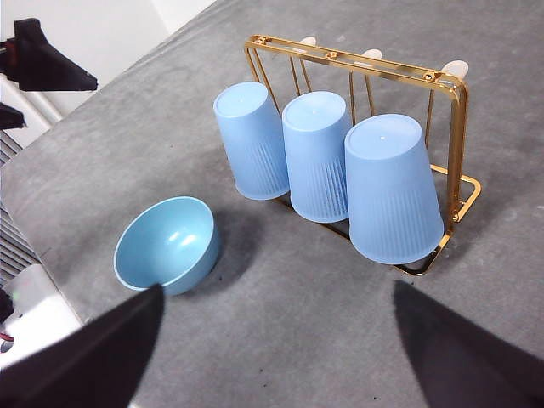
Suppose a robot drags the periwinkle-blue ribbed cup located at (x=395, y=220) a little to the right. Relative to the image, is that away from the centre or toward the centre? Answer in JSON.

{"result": "away from the centre"}

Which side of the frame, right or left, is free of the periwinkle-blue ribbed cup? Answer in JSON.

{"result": "left"}

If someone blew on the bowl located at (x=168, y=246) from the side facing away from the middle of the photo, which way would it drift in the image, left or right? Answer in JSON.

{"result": "right"}

